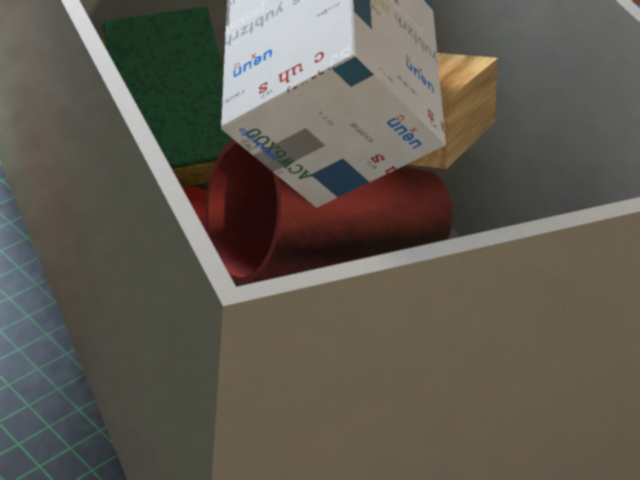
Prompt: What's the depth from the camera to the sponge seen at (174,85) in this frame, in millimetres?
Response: 726 millimeters.

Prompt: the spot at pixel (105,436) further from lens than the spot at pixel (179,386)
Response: Yes.

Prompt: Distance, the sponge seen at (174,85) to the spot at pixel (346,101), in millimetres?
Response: 219 millimeters.

